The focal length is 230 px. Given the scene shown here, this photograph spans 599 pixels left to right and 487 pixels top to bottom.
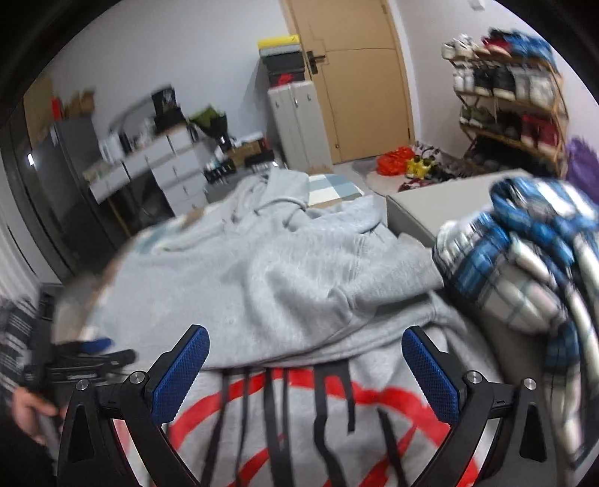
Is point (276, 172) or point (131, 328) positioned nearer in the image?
point (131, 328)

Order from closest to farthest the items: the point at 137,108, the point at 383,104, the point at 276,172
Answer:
the point at 276,172
the point at 137,108
the point at 383,104

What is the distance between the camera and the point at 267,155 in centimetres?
117.1

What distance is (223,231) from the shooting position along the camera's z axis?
38.3cm

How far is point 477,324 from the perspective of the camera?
13.8 centimetres

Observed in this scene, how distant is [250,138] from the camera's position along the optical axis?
142.8 centimetres

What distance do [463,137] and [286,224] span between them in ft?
5.207

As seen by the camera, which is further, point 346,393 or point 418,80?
point 418,80

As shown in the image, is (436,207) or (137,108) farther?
(137,108)

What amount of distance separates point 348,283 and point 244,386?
12.9cm

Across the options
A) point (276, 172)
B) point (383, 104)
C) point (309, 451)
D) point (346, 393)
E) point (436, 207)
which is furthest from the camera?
point (383, 104)

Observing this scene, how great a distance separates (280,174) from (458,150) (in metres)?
1.516

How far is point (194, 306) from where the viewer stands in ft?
0.800

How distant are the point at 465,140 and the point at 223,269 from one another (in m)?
1.679

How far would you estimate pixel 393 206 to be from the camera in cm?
26.0

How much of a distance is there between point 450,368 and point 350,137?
195.4cm

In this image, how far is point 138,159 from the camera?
1117 mm

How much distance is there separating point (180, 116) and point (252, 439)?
5.174 feet

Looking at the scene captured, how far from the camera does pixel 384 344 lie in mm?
172

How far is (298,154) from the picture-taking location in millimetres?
1324

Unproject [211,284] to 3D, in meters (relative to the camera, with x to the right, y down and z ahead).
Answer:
(-0.109, 0.050, 0.267)

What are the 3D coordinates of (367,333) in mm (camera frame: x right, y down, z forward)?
(56, 74, 174)

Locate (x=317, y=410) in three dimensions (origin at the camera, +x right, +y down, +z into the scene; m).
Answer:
(0.013, 0.127, 0.142)
